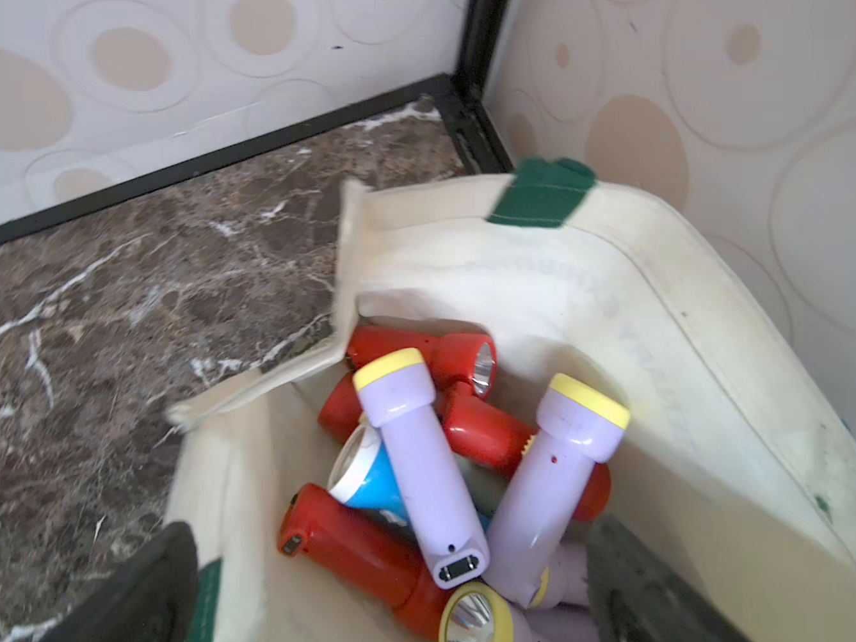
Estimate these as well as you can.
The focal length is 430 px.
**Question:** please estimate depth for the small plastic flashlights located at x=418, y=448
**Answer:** about 24.4cm

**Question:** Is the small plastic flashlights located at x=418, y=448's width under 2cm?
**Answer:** no

